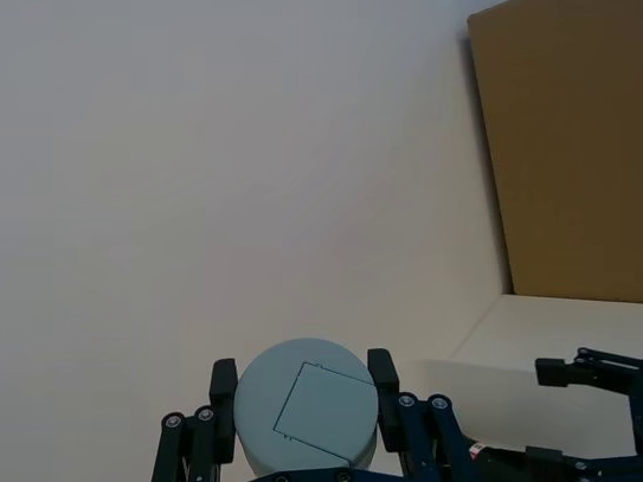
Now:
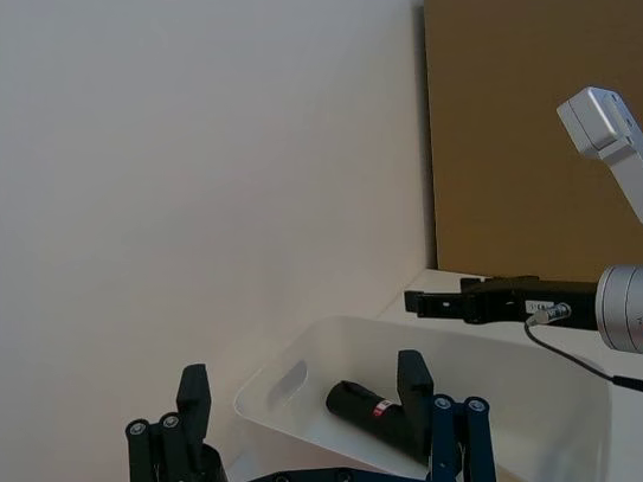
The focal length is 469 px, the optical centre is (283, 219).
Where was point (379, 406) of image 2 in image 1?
[472, 450]
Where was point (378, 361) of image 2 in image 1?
[464, 402]
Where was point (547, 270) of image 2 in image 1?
[636, 289]
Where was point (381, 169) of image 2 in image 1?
[446, 204]
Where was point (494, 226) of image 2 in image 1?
[570, 247]
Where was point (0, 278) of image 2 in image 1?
[119, 361]
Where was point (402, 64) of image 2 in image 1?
[454, 98]
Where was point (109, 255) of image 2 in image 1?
[205, 327]
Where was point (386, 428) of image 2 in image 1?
[480, 471]
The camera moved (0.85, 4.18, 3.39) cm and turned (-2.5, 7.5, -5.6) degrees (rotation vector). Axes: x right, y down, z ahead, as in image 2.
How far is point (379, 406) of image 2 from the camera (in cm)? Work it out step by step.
Same point in image 1: (472, 450)
Lens distortion: small
With the camera's turn undone = (472, 450) rotated by (2.5, -7.5, 5.6) degrees = (380, 430)
Parallax in y = 430 − 406 = 24 px
Pixels from centre = 430 − 219 = 211 px
Depth = (focal length × move down − pixels from centre × move ahead) / parallax = (469 × 4.18 − 211 × 3.39) / 24 = (1960.42 − 715.29) / 24 = 1245.13 / 24 = 51.9 cm
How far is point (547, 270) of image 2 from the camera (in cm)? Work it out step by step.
Same point in image 1: (636, 289)
Lens distortion: small
With the camera's turn undone = (636, 289) rotated by (2.5, -7.5, 5.6) degrees = (540, 292)
Parallax in y = 292 − 270 = 22 px
Pixels from centre = 292 − 219 = 73 px
Depth = (focal length × move down − pixels from centre × move ahead) / parallax = (469 × 4.18 − 73 × 3.39) / 22 = (1960.42 − 247.47) / 22 = 1712.95 / 22 = 77.9 cm
